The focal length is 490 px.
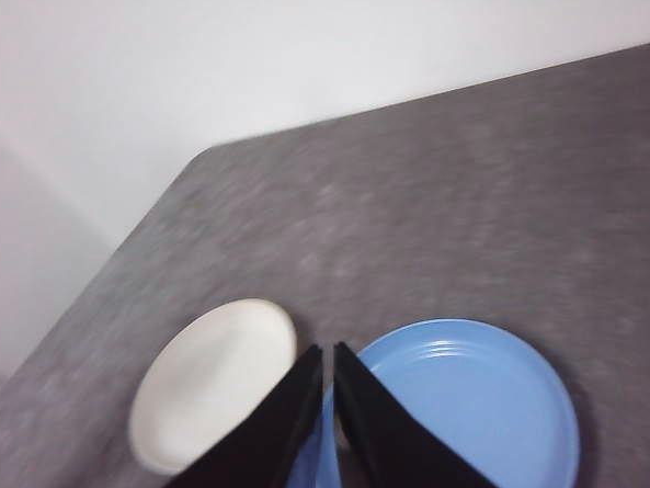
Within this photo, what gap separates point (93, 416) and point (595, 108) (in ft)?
2.299

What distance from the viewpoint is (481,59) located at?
0.705 meters

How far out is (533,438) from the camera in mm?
356

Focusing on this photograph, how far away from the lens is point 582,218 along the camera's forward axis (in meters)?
0.470

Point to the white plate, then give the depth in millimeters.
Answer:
[215,381], 548 millimeters

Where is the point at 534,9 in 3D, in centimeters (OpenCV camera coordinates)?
(26.4, -29.7, 62.6)

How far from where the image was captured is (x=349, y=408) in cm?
9.2

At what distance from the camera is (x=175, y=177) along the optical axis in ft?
3.390

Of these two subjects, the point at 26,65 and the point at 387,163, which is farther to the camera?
the point at 26,65

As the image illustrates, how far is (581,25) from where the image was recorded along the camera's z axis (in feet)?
2.036

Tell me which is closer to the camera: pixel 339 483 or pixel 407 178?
pixel 339 483

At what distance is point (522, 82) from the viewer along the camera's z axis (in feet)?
2.212

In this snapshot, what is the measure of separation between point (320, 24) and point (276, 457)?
770mm

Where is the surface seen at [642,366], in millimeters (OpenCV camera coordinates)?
(228, 88, 356)

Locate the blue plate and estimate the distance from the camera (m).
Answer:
[470,409], 0.390 m

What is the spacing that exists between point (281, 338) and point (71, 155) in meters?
0.957

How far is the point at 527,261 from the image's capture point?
1.527 feet

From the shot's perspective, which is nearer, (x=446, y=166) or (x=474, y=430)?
(x=474, y=430)

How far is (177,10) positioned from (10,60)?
455 millimetres
